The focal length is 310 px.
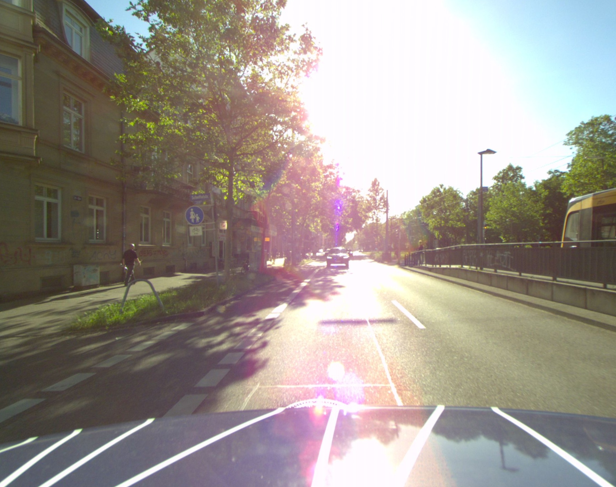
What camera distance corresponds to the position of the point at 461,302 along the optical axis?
8342mm

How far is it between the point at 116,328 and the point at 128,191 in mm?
9758

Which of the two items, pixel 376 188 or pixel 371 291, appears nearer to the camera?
pixel 371 291

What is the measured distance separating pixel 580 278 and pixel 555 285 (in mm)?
692

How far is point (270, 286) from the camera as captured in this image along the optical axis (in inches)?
565

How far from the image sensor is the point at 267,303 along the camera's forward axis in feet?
32.3

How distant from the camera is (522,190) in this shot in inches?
1682

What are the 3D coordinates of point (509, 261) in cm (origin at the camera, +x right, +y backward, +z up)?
(623, -892, -56)

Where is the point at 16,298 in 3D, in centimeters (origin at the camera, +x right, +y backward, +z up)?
(-861, -1014, -166)

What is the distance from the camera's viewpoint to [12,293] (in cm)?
1012

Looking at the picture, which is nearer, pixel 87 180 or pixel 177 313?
pixel 177 313

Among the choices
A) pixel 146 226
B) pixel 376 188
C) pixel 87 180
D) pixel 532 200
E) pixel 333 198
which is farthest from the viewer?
pixel 376 188

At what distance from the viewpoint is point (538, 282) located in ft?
24.4

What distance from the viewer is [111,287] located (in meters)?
13.8

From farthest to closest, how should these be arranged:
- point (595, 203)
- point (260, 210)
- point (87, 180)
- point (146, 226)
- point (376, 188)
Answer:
point (376, 188) > point (260, 210) > point (146, 226) > point (87, 180) > point (595, 203)

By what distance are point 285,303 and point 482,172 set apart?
867 cm

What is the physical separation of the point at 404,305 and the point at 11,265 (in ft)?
38.4

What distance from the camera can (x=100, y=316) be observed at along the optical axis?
288 inches

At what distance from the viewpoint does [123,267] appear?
44.1 feet

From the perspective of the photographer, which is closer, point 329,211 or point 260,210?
point 329,211

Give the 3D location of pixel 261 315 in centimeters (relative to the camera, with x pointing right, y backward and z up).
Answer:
(-114, -808, -185)

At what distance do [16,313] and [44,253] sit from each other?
276 cm

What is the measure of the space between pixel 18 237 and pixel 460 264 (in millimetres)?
15605
